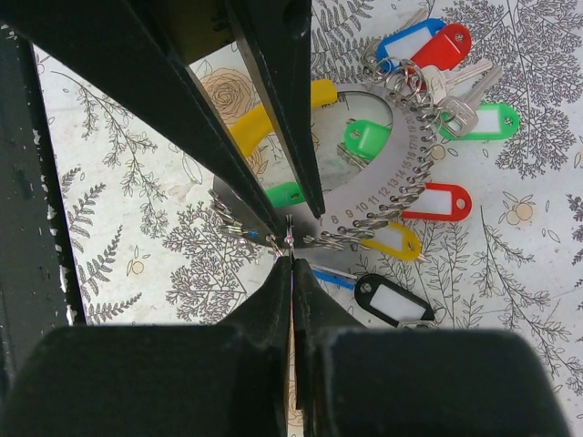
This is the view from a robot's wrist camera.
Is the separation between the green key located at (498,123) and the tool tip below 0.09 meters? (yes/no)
no
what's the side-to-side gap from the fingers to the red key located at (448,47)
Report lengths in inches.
Estimate: 3.5 inches to the right.
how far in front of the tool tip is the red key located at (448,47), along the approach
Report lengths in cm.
12.9 centimeters forward.
